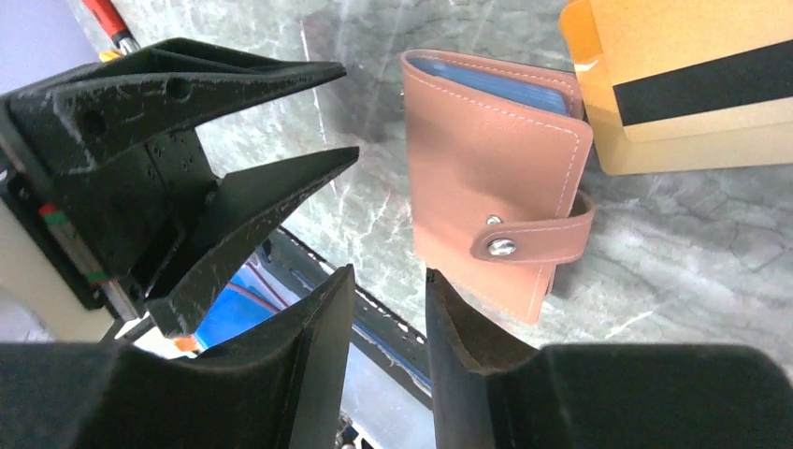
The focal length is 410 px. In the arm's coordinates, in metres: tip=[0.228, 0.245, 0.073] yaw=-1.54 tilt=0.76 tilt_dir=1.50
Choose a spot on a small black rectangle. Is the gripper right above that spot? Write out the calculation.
Small black rectangle: pixel (747, 79)
Where the gripper would land: (464, 211)
Offset right in the picture ≈ 0.063 m
Offset up in the picture ≈ 0.075 m
Picture right, in the arm's axes = (cos(yaw), sin(yaw)) = (cos(-1.54), sin(-1.54)) = (0.031, -1.000)
Picture up, in the arm's axes = (-sin(yaw), cos(yaw)) = (1.000, 0.031)
Move = offset right * picture right + offset up * picture up = 0.063 * (0.031, -1.000) + 0.075 * (1.000, 0.031) = (0.077, -0.061) m
Target = tip + move = (0.228, 0.245) + (0.077, -0.061) = (0.305, 0.184) m
Distance to move = sqrt(0.077^2 + (-0.061)^2) = 0.098 m
Lined up (within 0.02 m)? 0.098 >= 0.02, so no
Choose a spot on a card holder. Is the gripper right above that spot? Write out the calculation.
Card holder: pixel (497, 149)
Where the gripper would land: (464, 211)
Offset right in the picture ≈ 0.009 m
Offset up in the picture ≈ 0.037 m
Picture right, in the arm's axes = (cos(yaw), sin(yaw)) = (cos(-1.54), sin(-1.54)) = (0.031, -1.000)
Picture up, in the arm's axes = (-sin(yaw), cos(yaw)) = (1.000, 0.031)
Move = offset right * picture right + offset up * picture up = 0.009 * (0.031, -1.000) + 0.037 * (1.000, 0.031) = (0.037, -0.008) m
Target = tip + move = (0.228, 0.245) + (0.037, -0.008) = (0.265, 0.237) m
Distance to move = sqrt(0.037^2 + (-0.008)^2) = 0.038 m
Lined up (within 0.02 m)? 0.038 >= 0.02, so no
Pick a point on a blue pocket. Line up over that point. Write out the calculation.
Blue pocket: pixel (526, 94)
Where the gripper would land: (464, 211)
Offset right in the picture ≈ 0.012 m
Offset up in the picture ≈ 0.055 m
Picture right, in the arm's axes = (cos(yaw), sin(yaw)) = (cos(-1.54), sin(-1.54)) = (0.031, -1.000)
Picture up, in the arm's axes = (-sin(yaw), cos(yaw)) = (1.000, 0.031)
Move = offset right * picture right + offset up * picture up = 0.012 * (0.031, -1.000) + 0.055 * (1.000, 0.031) = (0.055, -0.010) m
Target = tip + move = (0.228, 0.245) + (0.055, -0.010) = (0.283, 0.235) m
Distance to move = sqrt(0.055^2 + (-0.010)^2) = 0.056 m
Lined up to begin with (within 0.02 m)? 0.056 >= 0.02, so no
